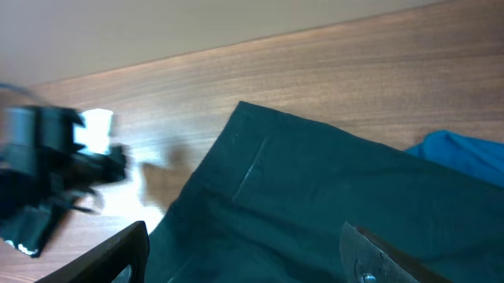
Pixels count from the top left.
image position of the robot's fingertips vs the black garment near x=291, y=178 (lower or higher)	lower
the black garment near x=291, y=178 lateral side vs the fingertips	right
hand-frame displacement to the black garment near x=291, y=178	7.0 centimetres right; 16.9 centimetres down; 30.1 centimetres forward
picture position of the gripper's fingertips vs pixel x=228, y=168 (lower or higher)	lower
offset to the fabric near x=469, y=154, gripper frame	30.9 centimetres right; 9.5 centimetres down; 24.8 centimetres forward
